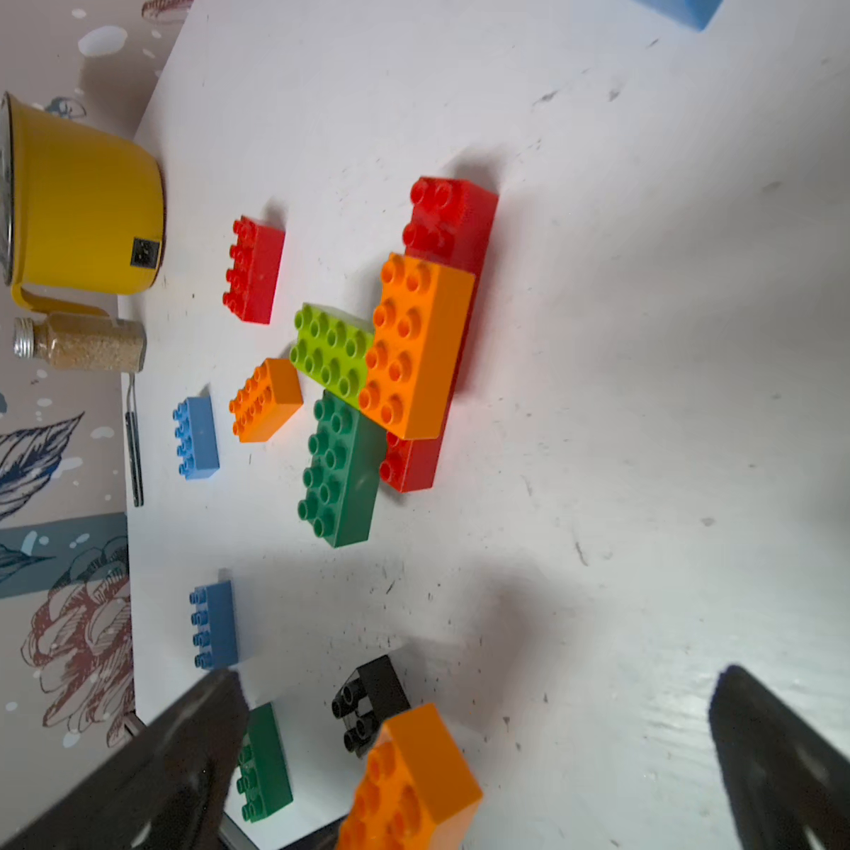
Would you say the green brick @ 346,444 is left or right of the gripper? The lateral correction needed for the green brick @ 346,444 is to the left.
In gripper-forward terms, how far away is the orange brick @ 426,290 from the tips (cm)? Along the gripper's pointing direction, the orange brick @ 426,290 lies ahead of the fingertips by 11.4 centimetres.
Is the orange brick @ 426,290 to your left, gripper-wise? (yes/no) yes
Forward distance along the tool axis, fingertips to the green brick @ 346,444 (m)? The forward distance from the fingertips along the gripper's pointing direction to the green brick @ 346,444 is 0.125 metres.
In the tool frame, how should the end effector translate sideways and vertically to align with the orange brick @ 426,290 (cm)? The in-plane displacement from the gripper axis to the orange brick @ 426,290 amounts to 2.0 centimetres left and 4.9 centimetres up.
